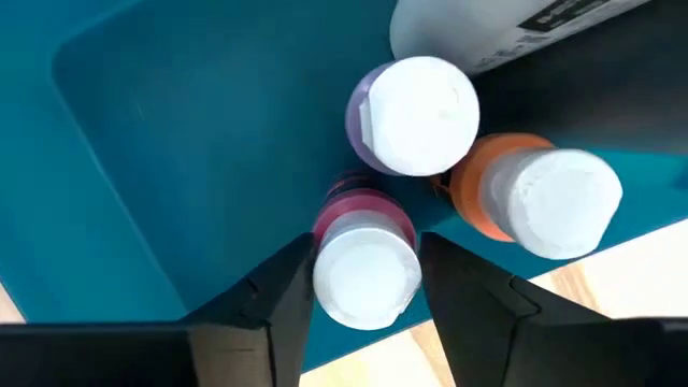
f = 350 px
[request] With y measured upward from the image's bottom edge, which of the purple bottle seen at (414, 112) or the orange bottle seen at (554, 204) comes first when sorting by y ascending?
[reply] the orange bottle
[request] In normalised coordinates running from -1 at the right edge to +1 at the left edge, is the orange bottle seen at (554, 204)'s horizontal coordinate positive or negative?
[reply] negative
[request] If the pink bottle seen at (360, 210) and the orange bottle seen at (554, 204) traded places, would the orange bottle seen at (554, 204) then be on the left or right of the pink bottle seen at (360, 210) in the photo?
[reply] left
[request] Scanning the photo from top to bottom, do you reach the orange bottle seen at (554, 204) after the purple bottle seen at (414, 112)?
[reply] yes
